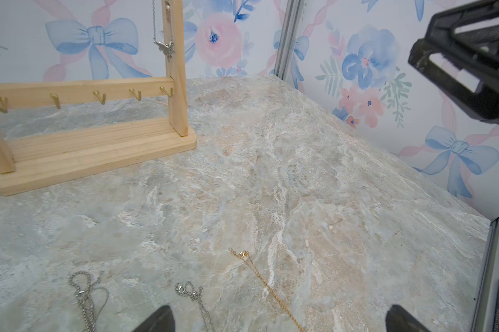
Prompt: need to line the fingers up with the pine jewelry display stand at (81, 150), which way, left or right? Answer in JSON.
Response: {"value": "left"}

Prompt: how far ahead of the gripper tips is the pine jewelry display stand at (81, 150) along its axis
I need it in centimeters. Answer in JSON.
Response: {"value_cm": 23.3}

